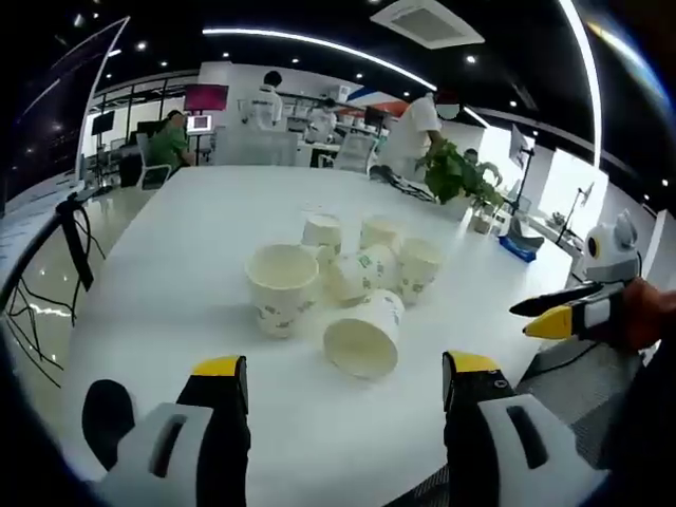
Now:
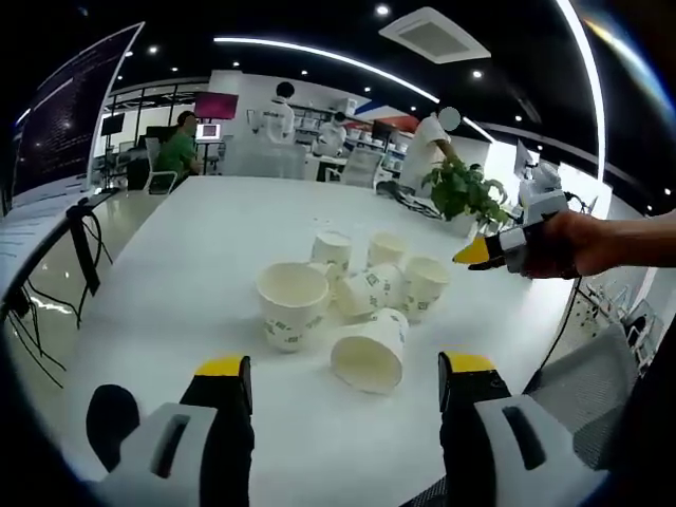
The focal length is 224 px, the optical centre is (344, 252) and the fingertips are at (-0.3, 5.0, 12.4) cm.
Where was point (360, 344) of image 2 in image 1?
[354, 327]
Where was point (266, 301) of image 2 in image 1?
[256, 285]
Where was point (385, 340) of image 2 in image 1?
[379, 323]
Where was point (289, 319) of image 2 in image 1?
[280, 303]
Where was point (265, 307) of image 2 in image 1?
[255, 292]
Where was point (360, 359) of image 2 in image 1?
[354, 343]
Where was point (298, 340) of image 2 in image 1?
[289, 325]
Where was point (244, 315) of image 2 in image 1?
[235, 301]
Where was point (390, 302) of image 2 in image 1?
[384, 284]
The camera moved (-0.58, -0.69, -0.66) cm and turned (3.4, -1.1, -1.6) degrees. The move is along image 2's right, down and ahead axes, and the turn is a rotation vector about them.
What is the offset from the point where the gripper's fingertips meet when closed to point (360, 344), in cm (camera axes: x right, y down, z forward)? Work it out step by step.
In image 1: (354, 327)
Lens distortion: small
Corrected for the turn = (354, 327) rotated by (-3.4, 1.1, 1.6) degrees = (356, 342)
Parallax in x = 356 - 360 = -4 px, too small to triangulate
Estimated depth: about 20.1 cm
Right of the camera: about 1.6 cm
Down from the camera: about 8.8 cm
From the fingertips = (right, down, depth) - fingertips = (1.6, 8.8, 20.1) - (-0.3, 5.0, 12.4) = (1.9, 3.8, 7.7) cm
If I closed now, would that point be between the fingertips? no
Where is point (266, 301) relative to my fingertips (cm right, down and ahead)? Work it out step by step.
In image 1: (256, 285)
Lens distortion: small
Corrected for the turn = (256, 285) rotated by (-3.4, 1.1, 1.6) degrees = (259, 296)
Parallax in x = 259 - 266 = -7 px, too small to triangulate
Estimated depth: about 18.9 cm
Right of the camera: about -6.9 cm
Down from the camera: about 4.4 cm
From the fingertips = (right, down, depth) - fingertips = (-6.9, 4.4, 18.9) - (-0.3, 5.0, 12.4) = (-6.6, -0.6, 6.5) cm
If I closed now, would that point be between the fingertips? no
